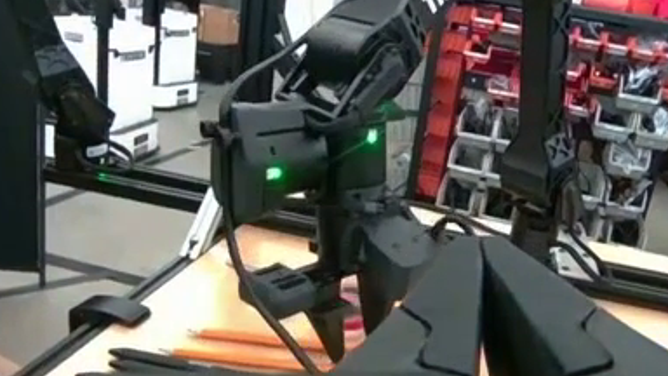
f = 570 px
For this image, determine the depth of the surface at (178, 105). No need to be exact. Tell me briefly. 13 feet.
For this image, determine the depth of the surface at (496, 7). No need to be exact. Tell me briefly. 7 feet.
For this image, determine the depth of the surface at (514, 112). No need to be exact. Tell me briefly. 7 feet.
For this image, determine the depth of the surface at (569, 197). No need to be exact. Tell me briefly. 2 feet.
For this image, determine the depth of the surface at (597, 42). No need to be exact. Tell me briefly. 6 feet.
